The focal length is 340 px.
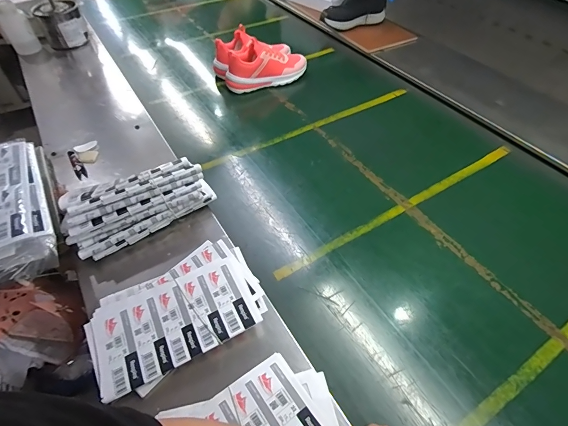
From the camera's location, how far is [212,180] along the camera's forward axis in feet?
2.601

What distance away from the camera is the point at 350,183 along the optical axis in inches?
31.01

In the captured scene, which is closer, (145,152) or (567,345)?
(567,345)

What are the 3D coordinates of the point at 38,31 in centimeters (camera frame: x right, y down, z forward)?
(-85.1, -62.7, 116.8)

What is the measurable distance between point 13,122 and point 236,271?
230.0 cm

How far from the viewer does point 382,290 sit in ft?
2.022

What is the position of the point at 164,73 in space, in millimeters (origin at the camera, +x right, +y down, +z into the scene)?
(-403, -471, 1142)

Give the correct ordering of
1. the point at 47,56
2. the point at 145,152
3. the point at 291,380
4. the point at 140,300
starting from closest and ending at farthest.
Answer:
the point at 291,380 → the point at 140,300 → the point at 145,152 → the point at 47,56

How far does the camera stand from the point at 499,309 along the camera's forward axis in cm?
59.1

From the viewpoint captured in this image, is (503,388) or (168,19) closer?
(503,388)

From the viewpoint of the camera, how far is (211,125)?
945 mm

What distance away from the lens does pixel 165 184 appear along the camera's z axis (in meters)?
0.633

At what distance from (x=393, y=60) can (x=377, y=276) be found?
84.3 cm

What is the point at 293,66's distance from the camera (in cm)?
106.0

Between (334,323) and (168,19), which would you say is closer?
(334,323)

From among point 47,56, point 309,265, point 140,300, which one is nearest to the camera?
point 140,300

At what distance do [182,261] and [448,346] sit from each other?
475 mm

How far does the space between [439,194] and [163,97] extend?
0.827m

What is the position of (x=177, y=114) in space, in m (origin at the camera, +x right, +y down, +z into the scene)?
(-0.307, -0.286, 0.974)

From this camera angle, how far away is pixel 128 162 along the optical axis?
0.823 metres

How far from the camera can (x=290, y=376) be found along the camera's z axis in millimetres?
491

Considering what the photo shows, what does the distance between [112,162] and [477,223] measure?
34.10 inches

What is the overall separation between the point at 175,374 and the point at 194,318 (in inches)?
3.29
